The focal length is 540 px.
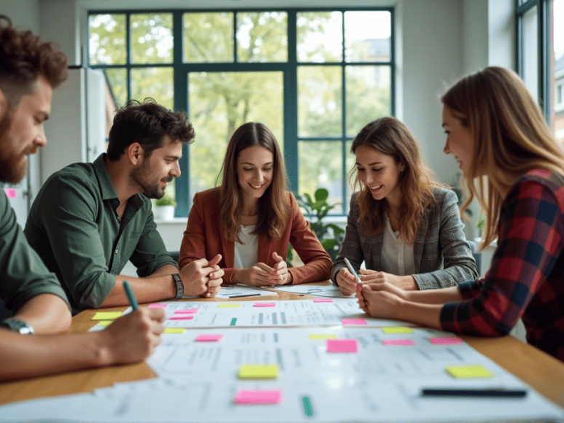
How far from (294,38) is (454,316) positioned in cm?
487

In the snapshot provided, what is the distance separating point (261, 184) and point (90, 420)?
1.78m

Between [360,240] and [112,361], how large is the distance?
148 centimetres

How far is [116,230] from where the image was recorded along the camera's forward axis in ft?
6.71

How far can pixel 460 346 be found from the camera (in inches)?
43.3

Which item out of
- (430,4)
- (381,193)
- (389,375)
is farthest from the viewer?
(430,4)

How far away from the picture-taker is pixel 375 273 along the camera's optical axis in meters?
1.80

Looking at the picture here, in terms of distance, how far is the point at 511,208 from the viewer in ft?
3.88

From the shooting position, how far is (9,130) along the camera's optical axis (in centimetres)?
113

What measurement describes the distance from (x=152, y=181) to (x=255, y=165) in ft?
1.76

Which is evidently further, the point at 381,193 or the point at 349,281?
the point at 381,193

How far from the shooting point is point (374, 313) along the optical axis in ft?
4.50

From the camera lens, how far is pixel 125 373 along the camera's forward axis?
37.0 inches

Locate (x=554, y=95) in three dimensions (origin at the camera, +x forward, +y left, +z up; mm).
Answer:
(3899, -1967, 834)

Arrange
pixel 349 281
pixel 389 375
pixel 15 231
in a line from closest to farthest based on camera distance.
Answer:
pixel 389 375
pixel 15 231
pixel 349 281

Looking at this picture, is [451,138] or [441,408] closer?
[441,408]

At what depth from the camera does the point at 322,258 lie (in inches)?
93.8

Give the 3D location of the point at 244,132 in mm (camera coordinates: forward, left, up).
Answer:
(2546, 177, 376)

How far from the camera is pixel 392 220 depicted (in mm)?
2244

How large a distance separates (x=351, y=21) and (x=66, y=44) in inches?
116

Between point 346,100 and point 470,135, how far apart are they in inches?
175

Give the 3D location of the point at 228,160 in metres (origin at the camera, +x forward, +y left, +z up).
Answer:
(2.54, 0.26, 0.24)

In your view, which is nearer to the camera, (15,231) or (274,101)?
(15,231)
